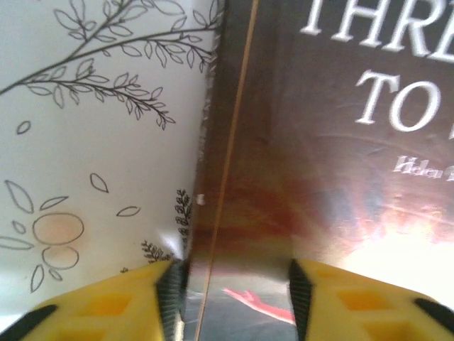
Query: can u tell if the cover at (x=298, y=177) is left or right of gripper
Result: right
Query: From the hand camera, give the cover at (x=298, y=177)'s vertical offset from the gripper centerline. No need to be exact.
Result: up: 4 centimeters
